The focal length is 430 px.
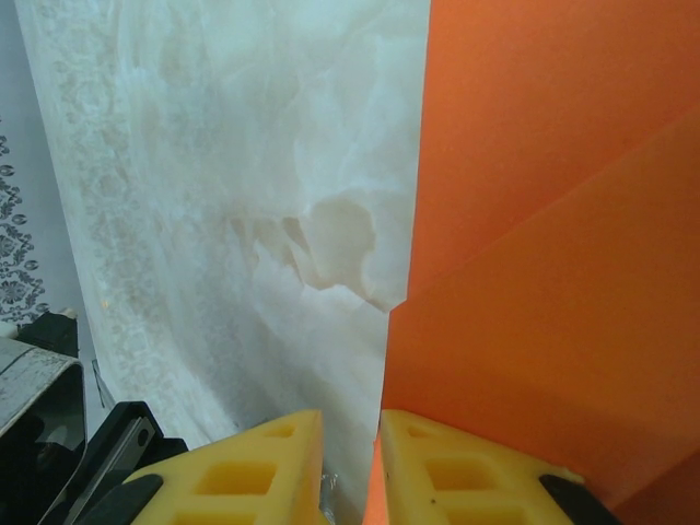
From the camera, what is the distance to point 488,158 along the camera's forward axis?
7.0 cm

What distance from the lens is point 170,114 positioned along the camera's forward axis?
179mm

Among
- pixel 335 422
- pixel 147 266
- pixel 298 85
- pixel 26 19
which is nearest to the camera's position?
pixel 298 85

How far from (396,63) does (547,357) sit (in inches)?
2.41

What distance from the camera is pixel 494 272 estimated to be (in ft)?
0.234

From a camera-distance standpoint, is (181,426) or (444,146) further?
(181,426)

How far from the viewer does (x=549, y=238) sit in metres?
0.063

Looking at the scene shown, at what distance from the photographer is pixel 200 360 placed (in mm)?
221

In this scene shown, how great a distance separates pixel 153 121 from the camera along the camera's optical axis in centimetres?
19.6

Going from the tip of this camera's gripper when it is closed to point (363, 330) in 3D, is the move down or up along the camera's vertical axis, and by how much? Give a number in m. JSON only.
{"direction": "up", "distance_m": 0.019}

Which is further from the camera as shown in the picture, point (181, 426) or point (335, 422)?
point (181, 426)

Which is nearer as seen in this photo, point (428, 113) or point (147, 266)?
point (428, 113)

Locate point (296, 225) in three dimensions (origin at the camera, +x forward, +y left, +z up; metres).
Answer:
(0.125, 0.015, 0.012)

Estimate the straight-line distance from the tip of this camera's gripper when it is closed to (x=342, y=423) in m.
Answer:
0.038

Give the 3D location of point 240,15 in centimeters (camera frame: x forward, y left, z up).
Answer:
(12.3, 3.2, 7.3)

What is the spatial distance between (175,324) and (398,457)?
0.662 feet

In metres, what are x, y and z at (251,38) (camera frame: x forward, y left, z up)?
(0.122, 0.028, 0.065)

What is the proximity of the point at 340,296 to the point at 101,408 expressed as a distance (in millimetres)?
655

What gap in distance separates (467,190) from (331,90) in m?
0.046

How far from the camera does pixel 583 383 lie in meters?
0.063

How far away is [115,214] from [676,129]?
1.046 feet

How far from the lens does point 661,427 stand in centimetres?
5.7

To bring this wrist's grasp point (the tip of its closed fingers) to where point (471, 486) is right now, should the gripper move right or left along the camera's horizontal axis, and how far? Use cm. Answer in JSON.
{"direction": "right", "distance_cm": 2.0}

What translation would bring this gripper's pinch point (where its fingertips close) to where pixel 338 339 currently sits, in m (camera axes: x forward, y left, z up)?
(0.028, 0.004, 0.015)

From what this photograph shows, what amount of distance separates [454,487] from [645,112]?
6.2 centimetres

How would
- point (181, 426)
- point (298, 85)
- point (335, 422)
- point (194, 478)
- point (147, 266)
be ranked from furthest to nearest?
point (181, 426) → point (147, 266) → point (335, 422) → point (298, 85) → point (194, 478)

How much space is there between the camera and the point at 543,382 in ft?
0.221
